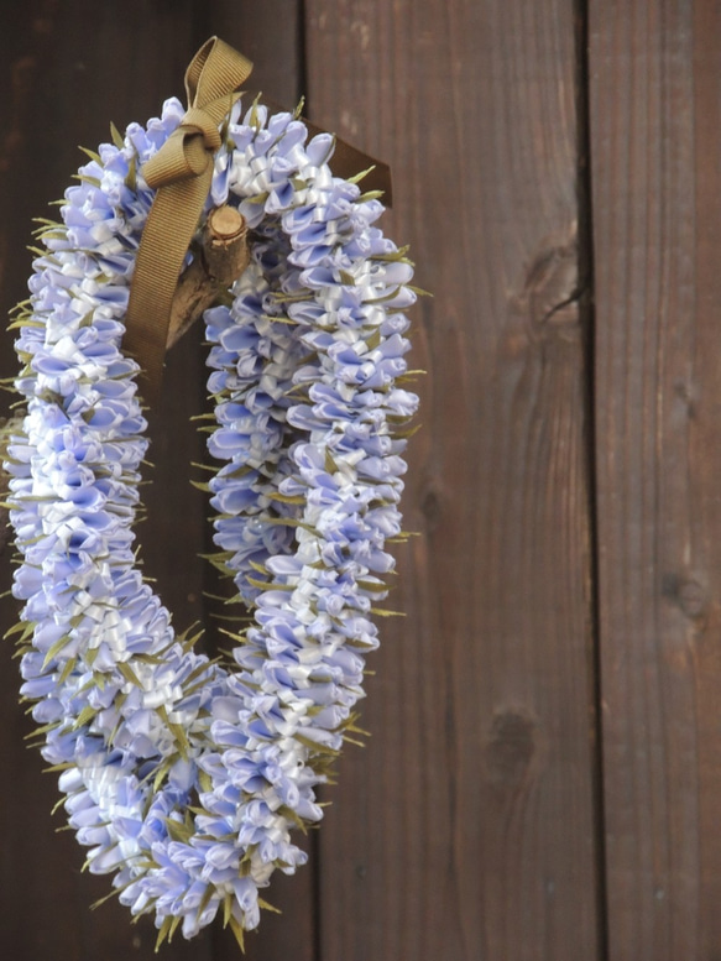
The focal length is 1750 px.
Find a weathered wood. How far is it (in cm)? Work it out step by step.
Pixel: (209, 270)
Edge pixels: (168, 349), (239, 213)
Apparent size = √((239 - 168)² + (349 - 213)²) = 153 px
Real size ≈ 8.1 cm
Distance from the camera = focal length · real size / apparent size = 1750 · 8.1 / 153 = 92.6 cm
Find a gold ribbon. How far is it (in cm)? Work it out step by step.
Pixel: (178, 203)
Edge pixels: (146, 398), (220, 40)
Apparent size = √((220 - 146)² + (398 - 40)²) = 366 px
Real size ≈ 18.7 cm
Distance from the camera = focal length · real size / apparent size = 1750 · 18.7 / 366 = 89.4 cm
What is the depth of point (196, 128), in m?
0.881
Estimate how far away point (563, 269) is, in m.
1.203
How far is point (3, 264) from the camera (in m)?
1.194
